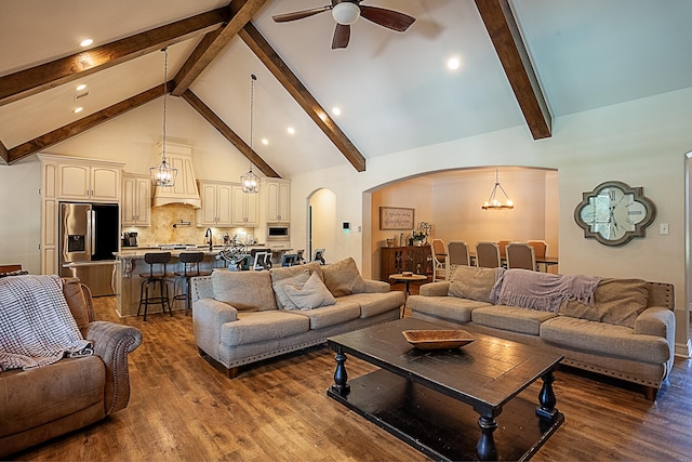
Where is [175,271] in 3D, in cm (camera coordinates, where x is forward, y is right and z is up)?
(596, -283, -66)

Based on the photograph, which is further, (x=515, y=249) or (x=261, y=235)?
(x=261, y=235)

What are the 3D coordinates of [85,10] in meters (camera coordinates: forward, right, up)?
(3.52, -2.55, 2.16)

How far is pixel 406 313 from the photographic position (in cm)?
568

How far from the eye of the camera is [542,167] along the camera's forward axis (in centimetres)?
499

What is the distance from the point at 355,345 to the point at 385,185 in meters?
4.94

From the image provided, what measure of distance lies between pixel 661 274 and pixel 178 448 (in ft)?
16.4

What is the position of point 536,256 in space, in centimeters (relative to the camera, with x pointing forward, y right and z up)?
(657, 349, -47)

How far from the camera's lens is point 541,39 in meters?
3.96

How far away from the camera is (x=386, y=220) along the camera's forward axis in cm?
938

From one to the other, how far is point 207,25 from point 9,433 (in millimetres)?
5051

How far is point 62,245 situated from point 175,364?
4.64 metres

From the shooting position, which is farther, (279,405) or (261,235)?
(261,235)

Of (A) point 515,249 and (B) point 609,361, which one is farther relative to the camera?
(A) point 515,249

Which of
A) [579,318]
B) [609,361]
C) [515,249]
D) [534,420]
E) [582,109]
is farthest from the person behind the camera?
[515,249]

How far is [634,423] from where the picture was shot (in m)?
2.53

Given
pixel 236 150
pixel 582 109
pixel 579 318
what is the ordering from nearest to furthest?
pixel 579 318, pixel 582 109, pixel 236 150

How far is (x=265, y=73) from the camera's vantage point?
6.55 meters

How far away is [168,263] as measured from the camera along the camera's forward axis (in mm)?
5789

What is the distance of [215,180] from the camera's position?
9000 mm

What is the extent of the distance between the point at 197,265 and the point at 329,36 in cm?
413

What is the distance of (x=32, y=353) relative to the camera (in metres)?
2.36

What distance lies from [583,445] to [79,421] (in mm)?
3231
